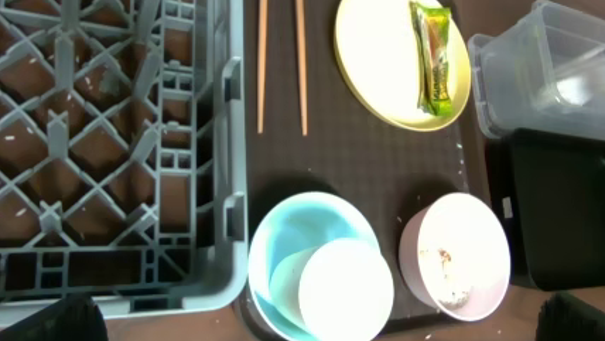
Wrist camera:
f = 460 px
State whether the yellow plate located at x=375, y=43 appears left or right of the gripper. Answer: Right
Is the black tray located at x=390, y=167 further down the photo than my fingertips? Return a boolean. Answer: False
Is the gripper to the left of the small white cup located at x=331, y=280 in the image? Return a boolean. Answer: True
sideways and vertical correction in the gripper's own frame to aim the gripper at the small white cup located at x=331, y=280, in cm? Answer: Right: 1.2 centimeters, down: 14.8 centimeters
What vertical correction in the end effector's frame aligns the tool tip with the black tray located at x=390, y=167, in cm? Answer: Down: 15.0 centimeters
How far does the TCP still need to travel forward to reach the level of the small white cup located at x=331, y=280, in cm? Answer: 18.1 centimeters
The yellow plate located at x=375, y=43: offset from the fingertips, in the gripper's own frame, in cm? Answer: Right: 6.6 centimeters, down: 3.9 centimeters, forward: 44.0 centimeters
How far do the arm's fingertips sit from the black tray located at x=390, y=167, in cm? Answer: 39.4 centimeters
